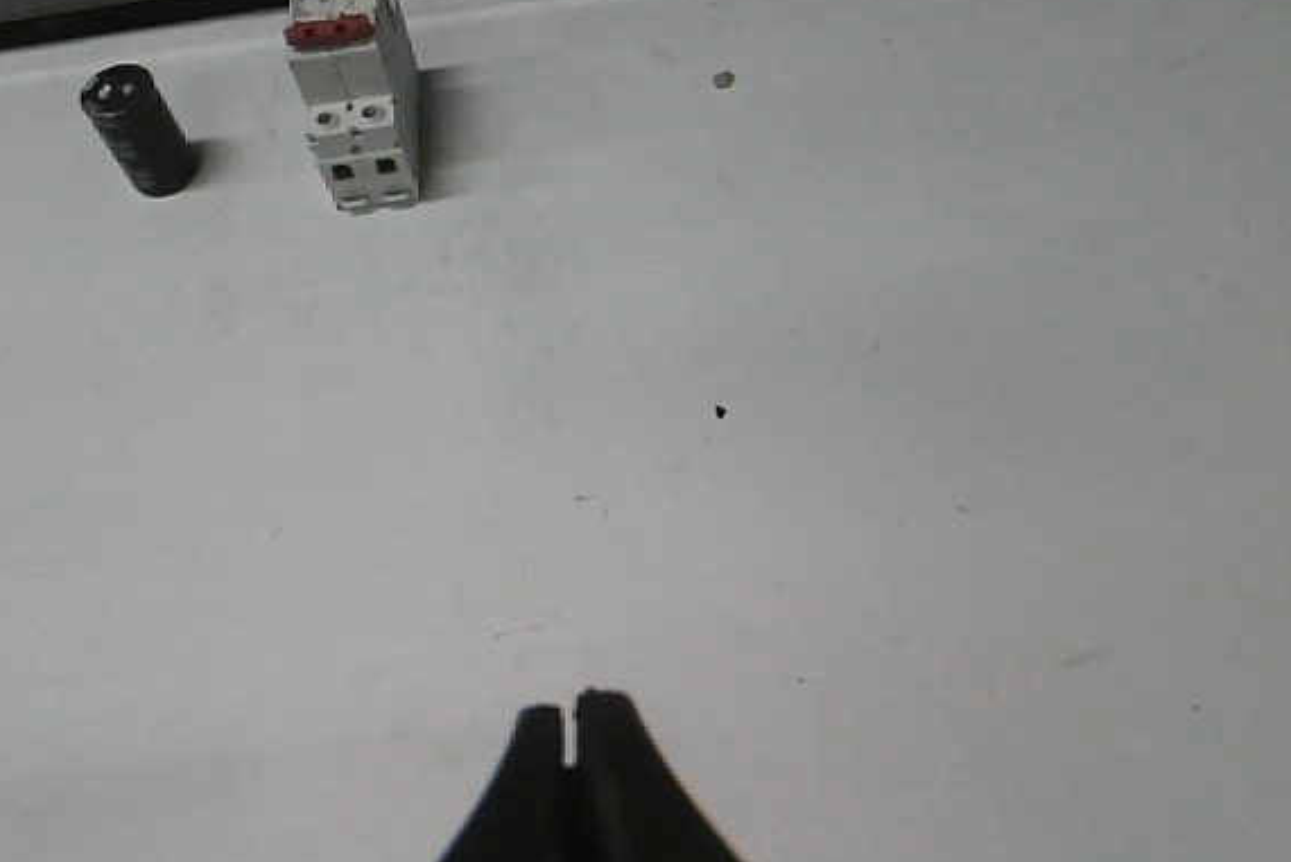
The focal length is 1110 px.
In a mirrored, selfie-style preview of this shot, which way from the breaker is the cylinder at column 123, row 100: right or left?
Right.
A box must be placed so both the breaker and the cylinder at column 123, row 100 are to its right in the image. Which one should it sit just beside, the cylinder at column 123, row 100 or the breaker?
The cylinder.
